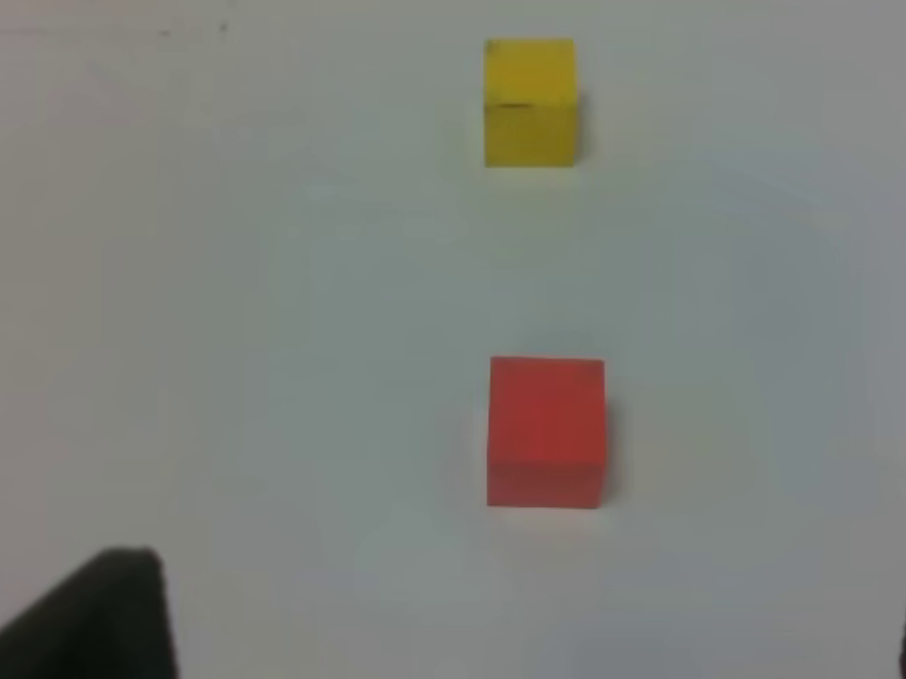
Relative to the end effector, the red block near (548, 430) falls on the right.
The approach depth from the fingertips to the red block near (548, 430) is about 21.5 cm.
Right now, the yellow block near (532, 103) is 35.1 cm from the gripper tips.
